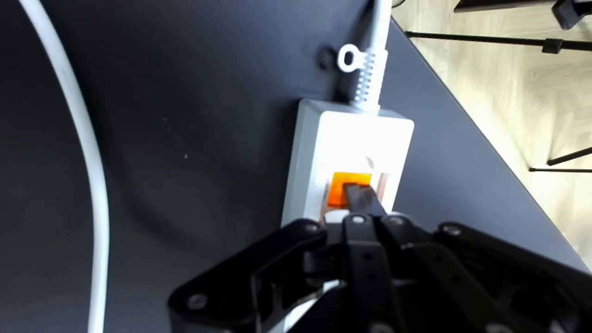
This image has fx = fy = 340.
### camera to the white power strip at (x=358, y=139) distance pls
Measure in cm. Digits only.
16.0

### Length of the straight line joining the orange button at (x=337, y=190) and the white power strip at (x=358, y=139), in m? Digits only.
0.027

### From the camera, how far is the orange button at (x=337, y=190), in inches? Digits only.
6.6

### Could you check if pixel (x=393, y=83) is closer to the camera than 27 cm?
Yep.

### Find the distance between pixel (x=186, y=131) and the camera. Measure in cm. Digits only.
17.6

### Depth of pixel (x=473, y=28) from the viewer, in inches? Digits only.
41.2

